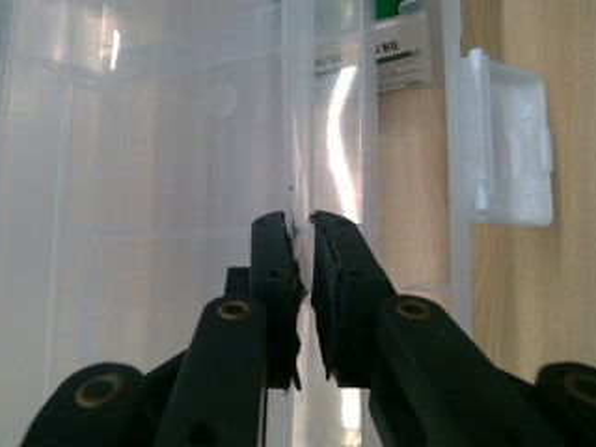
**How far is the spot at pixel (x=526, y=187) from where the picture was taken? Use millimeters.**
about 185 millimetres

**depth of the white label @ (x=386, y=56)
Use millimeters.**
about 218 millimetres

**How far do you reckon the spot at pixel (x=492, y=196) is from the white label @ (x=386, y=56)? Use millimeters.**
about 105 millimetres

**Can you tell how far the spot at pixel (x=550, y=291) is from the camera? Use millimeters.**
about 227 millimetres

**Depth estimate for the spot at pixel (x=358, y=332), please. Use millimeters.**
about 79 millimetres

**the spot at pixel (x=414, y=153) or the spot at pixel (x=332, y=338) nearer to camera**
the spot at pixel (x=332, y=338)

